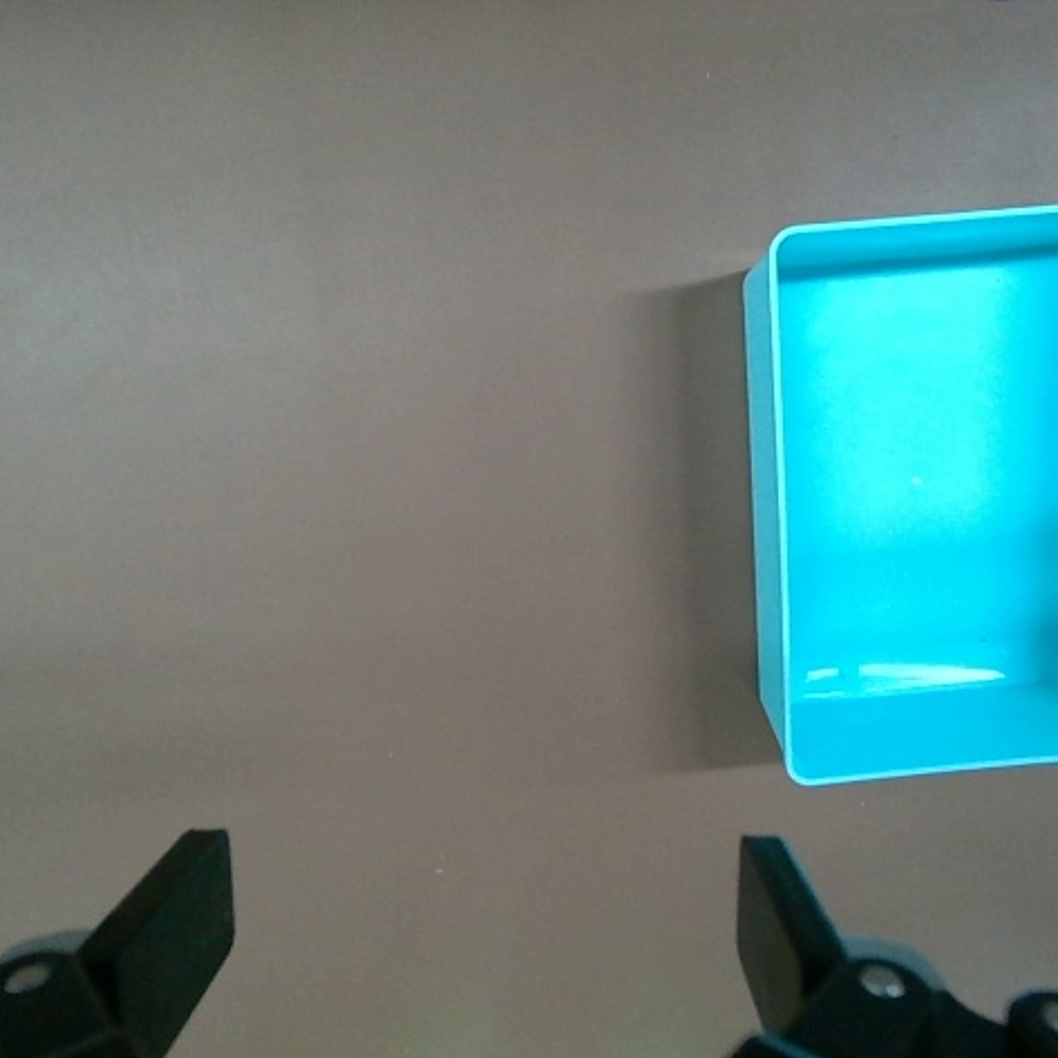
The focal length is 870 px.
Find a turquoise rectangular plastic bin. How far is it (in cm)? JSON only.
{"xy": [976, 381], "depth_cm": 57.7}
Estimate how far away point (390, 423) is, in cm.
57.7
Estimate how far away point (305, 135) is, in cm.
54.3
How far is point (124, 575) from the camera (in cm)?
59.4
